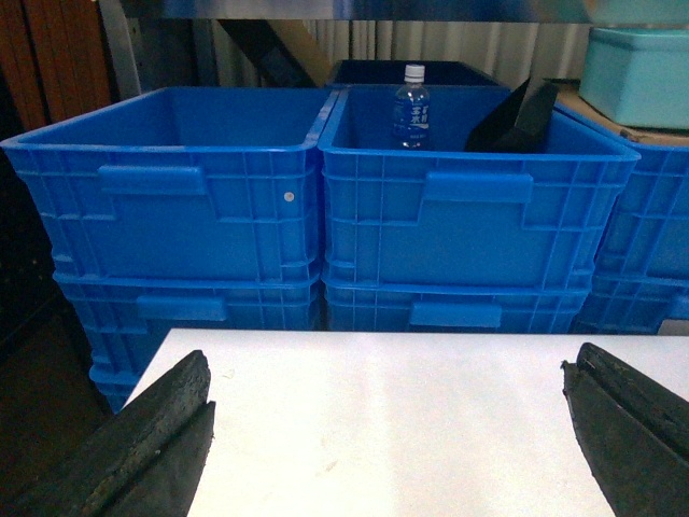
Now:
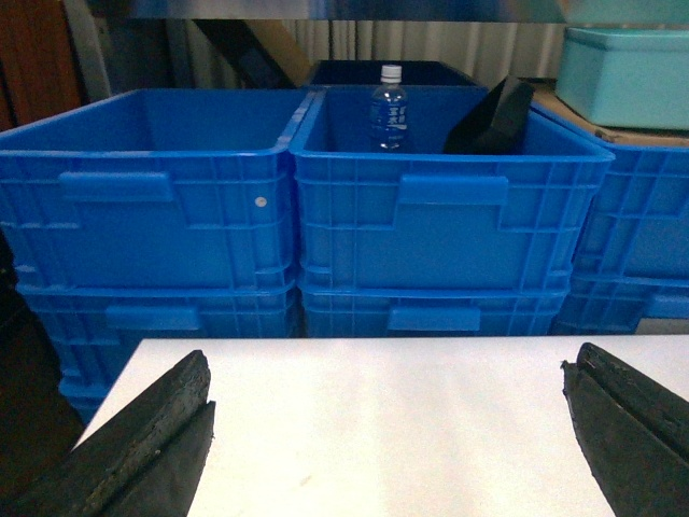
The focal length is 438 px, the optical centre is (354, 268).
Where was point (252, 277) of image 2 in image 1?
[278, 270]
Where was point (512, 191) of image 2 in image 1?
[537, 189]
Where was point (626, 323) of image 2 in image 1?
[648, 324]
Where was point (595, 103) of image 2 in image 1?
[621, 104]
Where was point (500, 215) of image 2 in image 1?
[523, 213]
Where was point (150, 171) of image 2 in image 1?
[184, 166]
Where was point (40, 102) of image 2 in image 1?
[73, 100]
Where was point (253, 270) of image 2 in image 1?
[279, 264]
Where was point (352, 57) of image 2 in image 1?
[372, 57]
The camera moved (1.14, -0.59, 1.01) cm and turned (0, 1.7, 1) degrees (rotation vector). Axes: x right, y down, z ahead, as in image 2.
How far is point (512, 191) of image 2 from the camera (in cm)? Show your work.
In image 1: (537, 189)
Lens distortion: small
Corrected for the turn = (537, 189) rotated by (0, -1.7, -1) degrees = (521, 187)
Shift in x = 521 - 512 = 9 px, too small to triangulate
Depth ≈ 42.7 cm
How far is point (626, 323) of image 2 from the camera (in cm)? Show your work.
In image 1: (648, 324)
Lens distortion: small
Corrected for the turn = (648, 324) rotated by (0, -1.7, -1) degrees = (630, 318)
Shift in y = 318 - 323 = -5 px, too small to triangulate
Depth ≈ 55.5 cm
